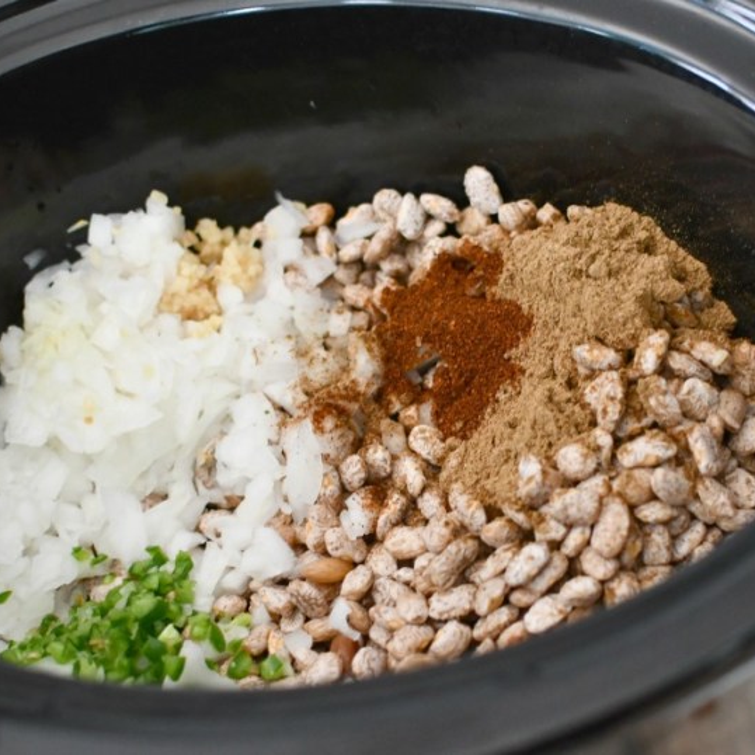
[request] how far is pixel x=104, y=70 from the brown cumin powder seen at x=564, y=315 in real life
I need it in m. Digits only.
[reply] 0.134
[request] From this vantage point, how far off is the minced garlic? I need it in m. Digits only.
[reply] 0.586
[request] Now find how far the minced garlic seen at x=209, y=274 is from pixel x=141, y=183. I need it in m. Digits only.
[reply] 0.031
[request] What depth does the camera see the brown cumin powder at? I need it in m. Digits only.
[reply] 0.530
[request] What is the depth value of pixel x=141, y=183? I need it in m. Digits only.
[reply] 0.581
